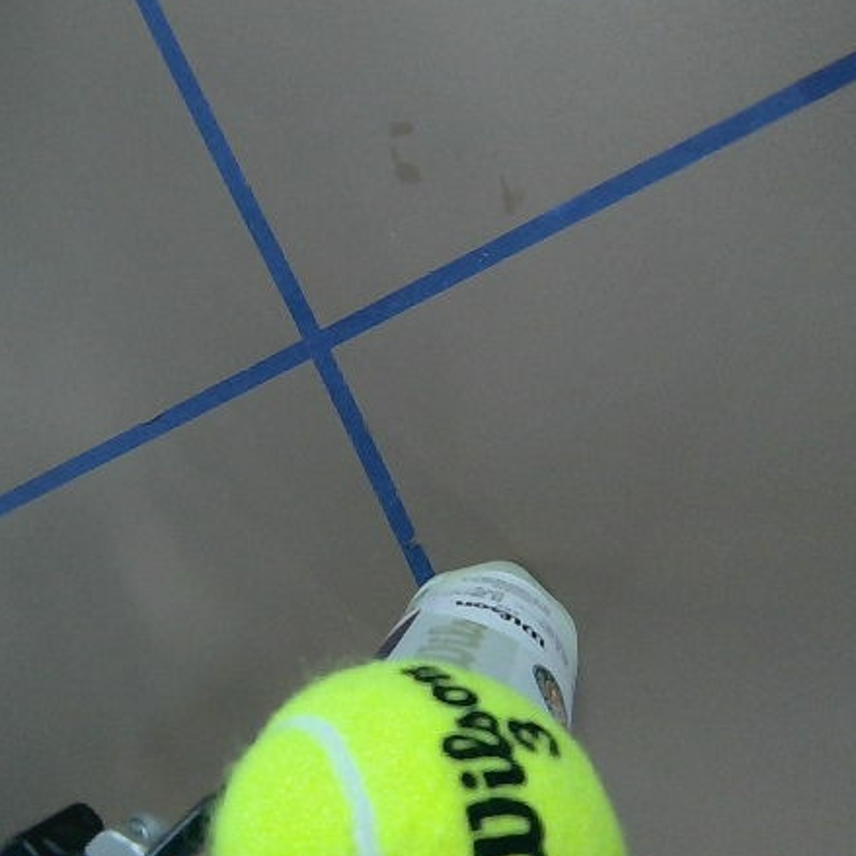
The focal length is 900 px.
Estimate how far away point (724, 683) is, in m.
0.385
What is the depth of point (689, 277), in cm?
37.6
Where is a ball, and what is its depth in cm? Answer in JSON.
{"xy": [400, 771], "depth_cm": 12.2}
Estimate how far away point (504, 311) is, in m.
0.399
